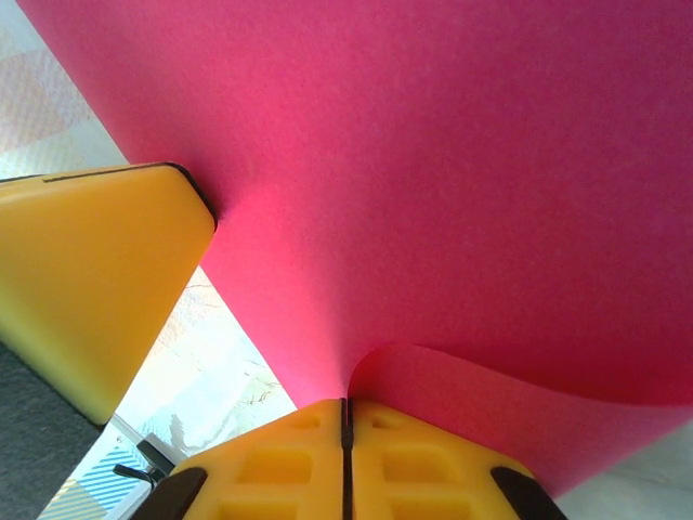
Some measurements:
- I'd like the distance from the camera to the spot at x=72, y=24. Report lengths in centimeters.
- Somewhere near 8.0 cm.
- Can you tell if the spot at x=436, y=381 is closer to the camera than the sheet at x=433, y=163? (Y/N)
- N
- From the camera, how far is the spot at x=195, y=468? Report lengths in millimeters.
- 63 mm or so.
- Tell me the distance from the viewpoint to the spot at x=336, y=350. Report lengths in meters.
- Roughly 0.087 m from the viewpoint.
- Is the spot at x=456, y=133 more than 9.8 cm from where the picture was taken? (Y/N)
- N
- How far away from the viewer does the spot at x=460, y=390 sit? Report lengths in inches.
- Maybe 2.6 in.
